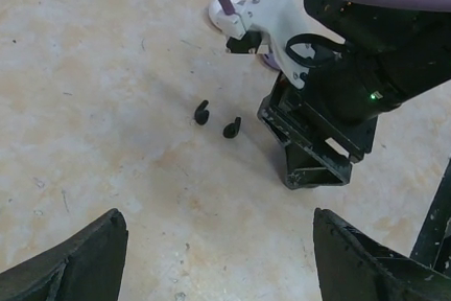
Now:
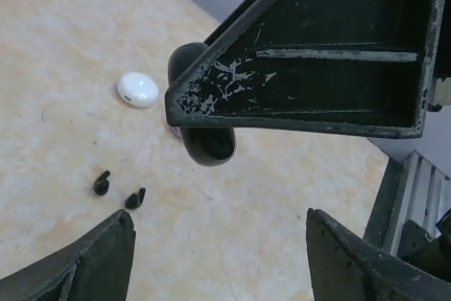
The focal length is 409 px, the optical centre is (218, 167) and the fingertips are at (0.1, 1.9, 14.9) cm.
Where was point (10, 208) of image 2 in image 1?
[125, 137]
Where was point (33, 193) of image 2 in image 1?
[143, 123]
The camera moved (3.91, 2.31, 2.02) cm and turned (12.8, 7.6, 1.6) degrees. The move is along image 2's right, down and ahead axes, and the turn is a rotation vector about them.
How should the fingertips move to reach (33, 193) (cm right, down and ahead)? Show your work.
Same point in image 1: (143, 123)
Lens distortion: small
Without the rotation = (143, 123) rotated by (-12.8, -7.6, -1.6) degrees = (85, 218)
Disparity in x = 85 − 33 = 52 px
Pixels from centre = 85 − 218 = -133 px
Depth = (focal length × move right − pixels from centre × move ahead) ÷ disparity = (409 × 3.91 − (-133) × 2.02) ÷ 52 = (1599.19 − (-268.66)) ÷ 52 = 1867.85 ÷ 52 = 35.9 cm
Right of the camera = (x − centre x) × depth ÷ focal length = (33 − 218) × 35.9 ÷ 409 = -16.2 cm
Down from the camera = (y − centre y) × depth ÷ focal length = (193 − 167) × 35.9 ÷ 409 = 2.3 cm
Offset = (right, down, depth) − fingertips = (-16.2, 2.3, 35.9) − (0.1, 1.9, 14.9) = (-16.3, 0.4, 21.0) cm
Would closing now pinch that exact spot? no
